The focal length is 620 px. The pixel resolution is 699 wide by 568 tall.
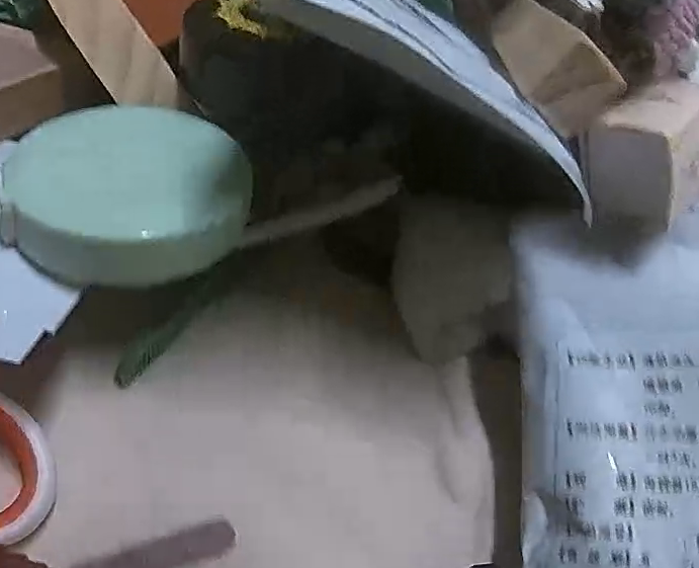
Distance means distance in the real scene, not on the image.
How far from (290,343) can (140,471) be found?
0.040 m

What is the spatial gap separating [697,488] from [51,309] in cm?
12.5

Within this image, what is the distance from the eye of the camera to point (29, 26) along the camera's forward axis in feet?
0.467

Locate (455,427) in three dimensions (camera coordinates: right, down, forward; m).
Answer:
(0.022, 0.028, 0.125)

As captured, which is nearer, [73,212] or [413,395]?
[73,212]

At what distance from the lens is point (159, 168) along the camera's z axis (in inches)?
4.43

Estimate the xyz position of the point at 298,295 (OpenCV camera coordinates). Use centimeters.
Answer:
(-1.1, 0.2, 13.5)

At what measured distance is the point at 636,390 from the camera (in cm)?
11.0

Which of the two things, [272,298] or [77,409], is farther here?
[272,298]

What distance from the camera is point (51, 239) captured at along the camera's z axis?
10.0 centimetres

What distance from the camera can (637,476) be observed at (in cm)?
10.4

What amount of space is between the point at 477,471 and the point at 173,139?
0.090 metres

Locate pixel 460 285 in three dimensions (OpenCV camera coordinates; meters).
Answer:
(0.023, 0.000, 0.128)

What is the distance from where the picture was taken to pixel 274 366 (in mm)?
124

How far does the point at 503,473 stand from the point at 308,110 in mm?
83

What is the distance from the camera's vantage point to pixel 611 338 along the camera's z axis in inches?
4.52

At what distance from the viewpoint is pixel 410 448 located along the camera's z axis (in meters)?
0.120

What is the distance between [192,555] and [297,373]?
0.137ft

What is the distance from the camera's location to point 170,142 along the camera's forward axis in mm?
118

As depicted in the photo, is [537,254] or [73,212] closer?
[73,212]
